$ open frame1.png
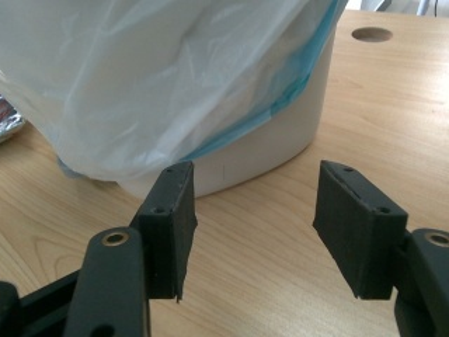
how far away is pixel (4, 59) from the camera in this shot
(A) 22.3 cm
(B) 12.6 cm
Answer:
(B) 12.6 cm
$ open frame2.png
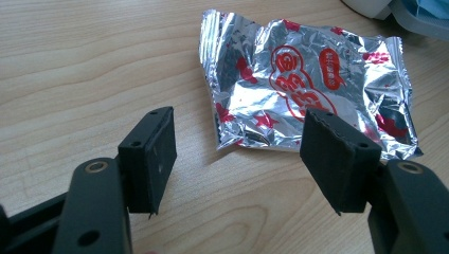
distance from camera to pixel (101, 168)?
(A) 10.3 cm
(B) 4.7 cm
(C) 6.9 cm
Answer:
(C) 6.9 cm
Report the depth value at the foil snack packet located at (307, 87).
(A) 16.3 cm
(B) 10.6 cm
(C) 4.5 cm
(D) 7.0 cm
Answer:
(A) 16.3 cm
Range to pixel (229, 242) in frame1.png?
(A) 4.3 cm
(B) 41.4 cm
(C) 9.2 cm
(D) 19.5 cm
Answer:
(D) 19.5 cm
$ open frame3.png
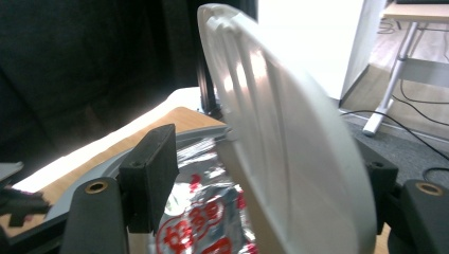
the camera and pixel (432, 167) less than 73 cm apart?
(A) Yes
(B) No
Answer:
(B) No
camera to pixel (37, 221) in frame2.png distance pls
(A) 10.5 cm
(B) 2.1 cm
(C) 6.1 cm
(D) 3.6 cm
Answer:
(C) 6.1 cm
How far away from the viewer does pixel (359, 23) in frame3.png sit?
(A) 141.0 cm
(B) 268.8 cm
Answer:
(A) 141.0 cm
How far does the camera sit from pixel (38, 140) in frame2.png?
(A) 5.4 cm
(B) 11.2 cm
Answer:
(B) 11.2 cm
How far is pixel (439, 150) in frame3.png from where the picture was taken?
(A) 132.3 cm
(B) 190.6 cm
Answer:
(A) 132.3 cm
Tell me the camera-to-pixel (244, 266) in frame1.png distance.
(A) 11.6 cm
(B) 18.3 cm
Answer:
(B) 18.3 cm
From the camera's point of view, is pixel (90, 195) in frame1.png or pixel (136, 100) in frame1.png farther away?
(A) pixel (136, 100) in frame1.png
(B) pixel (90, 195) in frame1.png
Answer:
(B) pixel (90, 195) in frame1.png
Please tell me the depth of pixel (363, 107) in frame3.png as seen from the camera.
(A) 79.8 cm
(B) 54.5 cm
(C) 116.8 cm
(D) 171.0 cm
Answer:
(D) 171.0 cm
